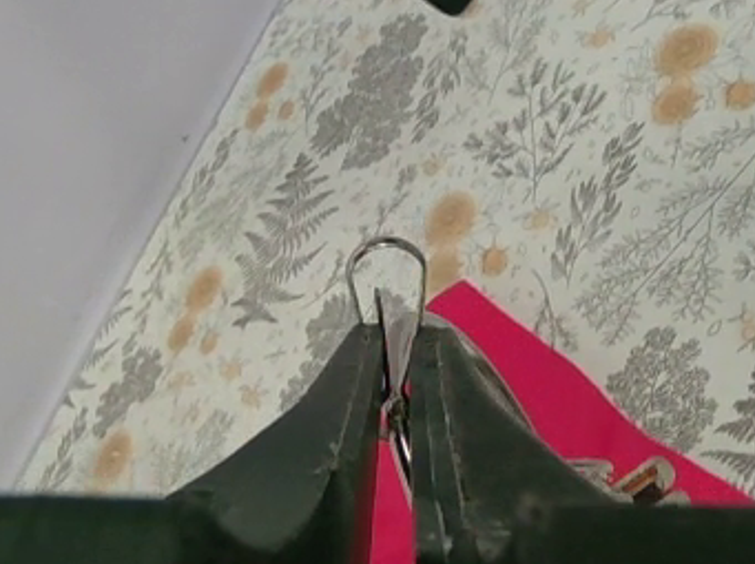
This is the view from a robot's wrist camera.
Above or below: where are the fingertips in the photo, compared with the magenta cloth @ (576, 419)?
The fingertips appear above the magenta cloth @ (576, 419) in the photo.
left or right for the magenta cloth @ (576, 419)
Looks like right.
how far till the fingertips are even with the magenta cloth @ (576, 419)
4.9 in.
